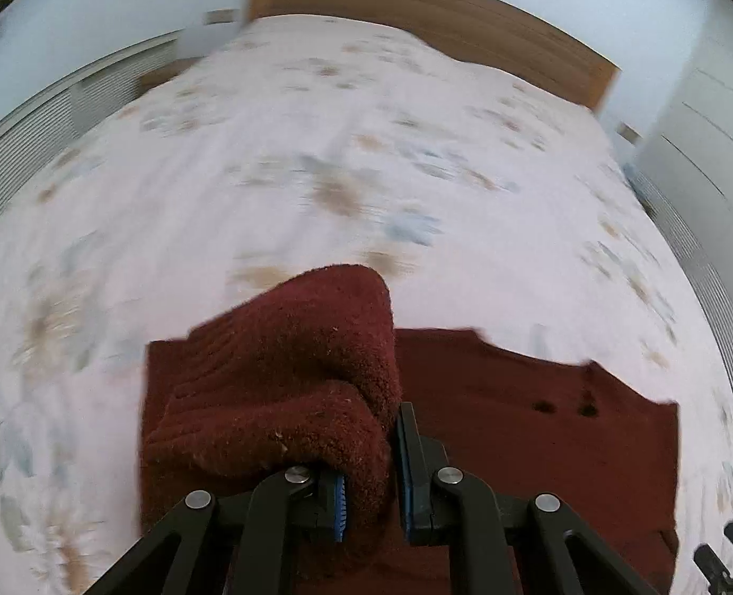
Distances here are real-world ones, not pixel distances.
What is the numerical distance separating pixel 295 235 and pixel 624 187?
1.308m

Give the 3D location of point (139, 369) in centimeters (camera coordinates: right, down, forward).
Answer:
(-19.4, 5.6, 22.3)

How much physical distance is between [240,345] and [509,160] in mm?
752

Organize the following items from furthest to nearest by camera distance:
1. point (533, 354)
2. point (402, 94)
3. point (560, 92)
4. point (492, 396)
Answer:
point (560, 92)
point (402, 94)
point (533, 354)
point (492, 396)

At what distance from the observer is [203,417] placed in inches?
3.92

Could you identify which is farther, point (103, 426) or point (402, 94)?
point (402, 94)

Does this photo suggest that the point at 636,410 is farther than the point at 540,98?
No

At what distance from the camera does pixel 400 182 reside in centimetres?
47.1

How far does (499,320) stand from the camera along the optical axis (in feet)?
1.141

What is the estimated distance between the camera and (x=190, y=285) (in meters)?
0.283

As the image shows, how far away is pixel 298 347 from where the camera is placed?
104 millimetres

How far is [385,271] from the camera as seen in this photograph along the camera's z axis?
35.1cm

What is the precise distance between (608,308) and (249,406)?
0.547 metres

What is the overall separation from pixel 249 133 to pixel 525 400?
55.6 centimetres

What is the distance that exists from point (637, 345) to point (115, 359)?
2.287ft

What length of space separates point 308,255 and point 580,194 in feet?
2.439

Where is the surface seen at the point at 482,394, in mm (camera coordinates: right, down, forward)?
(109, 90, 281)

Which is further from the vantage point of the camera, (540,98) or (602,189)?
(540,98)

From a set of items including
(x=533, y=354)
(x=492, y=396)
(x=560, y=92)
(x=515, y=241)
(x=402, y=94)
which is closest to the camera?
(x=492, y=396)

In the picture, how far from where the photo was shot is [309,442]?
0.077 meters

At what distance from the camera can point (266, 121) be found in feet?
1.700

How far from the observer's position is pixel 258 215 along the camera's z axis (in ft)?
1.177

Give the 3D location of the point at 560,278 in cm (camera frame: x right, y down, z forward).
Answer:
(29.5, -3.5, 43.5)
